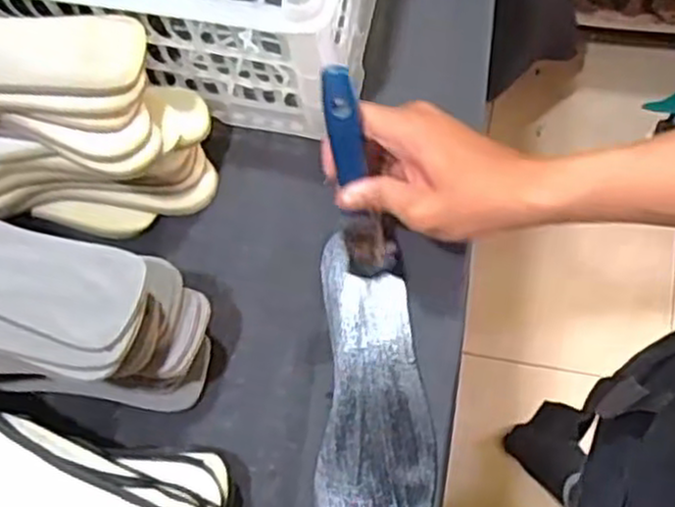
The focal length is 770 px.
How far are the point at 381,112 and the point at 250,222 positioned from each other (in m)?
0.160

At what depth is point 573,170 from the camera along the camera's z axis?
44.3 centimetres

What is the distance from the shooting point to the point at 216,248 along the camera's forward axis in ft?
1.897

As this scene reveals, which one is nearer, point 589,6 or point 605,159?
point 605,159

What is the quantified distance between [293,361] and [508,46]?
0.915 metres

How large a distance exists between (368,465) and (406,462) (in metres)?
0.025

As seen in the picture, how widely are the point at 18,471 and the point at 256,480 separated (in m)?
0.143

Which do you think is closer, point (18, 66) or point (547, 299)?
point (18, 66)

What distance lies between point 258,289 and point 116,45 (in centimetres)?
18.7

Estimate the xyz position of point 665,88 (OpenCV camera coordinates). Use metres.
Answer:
(0.676, -0.340, 1.527)

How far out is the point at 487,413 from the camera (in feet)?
4.422

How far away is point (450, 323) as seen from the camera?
54.1 cm

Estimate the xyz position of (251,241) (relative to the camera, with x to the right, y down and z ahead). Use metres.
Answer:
(-0.063, -0.008, 0.579)

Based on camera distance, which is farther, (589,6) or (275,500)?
(589,6)

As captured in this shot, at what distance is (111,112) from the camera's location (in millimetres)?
491

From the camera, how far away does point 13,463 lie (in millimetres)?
470

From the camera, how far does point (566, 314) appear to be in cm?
136.5

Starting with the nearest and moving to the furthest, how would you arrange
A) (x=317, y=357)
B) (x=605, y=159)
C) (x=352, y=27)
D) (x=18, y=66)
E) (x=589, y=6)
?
(x=605, y=159), (x=18, y=66), (x=317, y=357), (x=352, y=27), (x=589, y=6)

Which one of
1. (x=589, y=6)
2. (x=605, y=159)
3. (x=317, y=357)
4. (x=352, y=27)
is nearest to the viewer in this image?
(x=605, y=159)

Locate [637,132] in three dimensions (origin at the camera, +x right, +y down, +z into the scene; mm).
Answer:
(616, -249, 1528)

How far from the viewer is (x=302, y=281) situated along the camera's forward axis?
56.5 cm

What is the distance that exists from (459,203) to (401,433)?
16.8 centimetres

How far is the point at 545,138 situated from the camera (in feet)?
5.071
